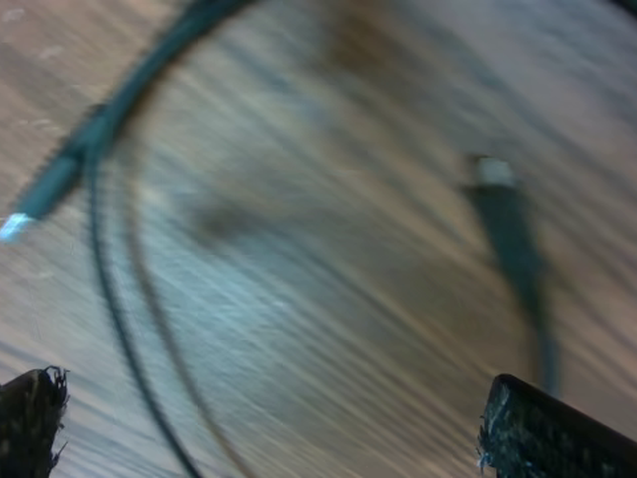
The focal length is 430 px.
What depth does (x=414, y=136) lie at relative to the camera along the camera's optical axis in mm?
107

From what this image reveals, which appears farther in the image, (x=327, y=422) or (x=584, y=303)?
(x=327, y=422)

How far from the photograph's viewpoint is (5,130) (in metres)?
0.116

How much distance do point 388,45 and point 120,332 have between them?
0.119 meters

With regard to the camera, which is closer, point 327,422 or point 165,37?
point 165,37

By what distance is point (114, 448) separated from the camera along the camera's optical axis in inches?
6.32

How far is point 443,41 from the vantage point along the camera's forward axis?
9.9 centimetres

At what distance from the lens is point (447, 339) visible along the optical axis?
0.418ft

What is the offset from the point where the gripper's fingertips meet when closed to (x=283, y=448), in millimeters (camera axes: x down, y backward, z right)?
(39, -56, -4)

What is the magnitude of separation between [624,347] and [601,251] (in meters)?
0.030

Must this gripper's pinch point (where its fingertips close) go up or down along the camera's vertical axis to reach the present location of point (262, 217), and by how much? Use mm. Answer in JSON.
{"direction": "up", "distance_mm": 41}

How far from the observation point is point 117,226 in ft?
0.408

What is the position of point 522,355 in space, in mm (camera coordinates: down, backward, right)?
(33, -127, 57)

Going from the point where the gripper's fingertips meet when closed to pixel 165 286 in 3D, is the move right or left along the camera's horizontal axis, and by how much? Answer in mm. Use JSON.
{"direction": "left", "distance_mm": 39}

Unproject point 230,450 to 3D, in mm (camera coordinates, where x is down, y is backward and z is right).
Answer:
(77, -154, -32)

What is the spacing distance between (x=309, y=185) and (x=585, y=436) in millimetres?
76

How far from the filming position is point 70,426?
159mm

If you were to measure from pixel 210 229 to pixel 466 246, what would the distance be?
0.070 meters

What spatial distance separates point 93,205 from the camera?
122 mm

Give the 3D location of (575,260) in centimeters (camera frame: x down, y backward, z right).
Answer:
(0.6, -11.5, 6.5)

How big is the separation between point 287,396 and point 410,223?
7.0 cm

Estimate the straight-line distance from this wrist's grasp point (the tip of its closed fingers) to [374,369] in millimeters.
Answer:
48

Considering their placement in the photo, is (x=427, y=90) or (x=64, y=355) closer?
(x=427, y=90)

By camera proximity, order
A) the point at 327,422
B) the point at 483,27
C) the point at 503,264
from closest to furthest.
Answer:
the point at 483,27 → the point at 503,264 → the point at 327,422

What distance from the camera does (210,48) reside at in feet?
0.339

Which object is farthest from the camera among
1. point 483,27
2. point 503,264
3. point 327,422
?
point 327,422

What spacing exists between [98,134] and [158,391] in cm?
8.9
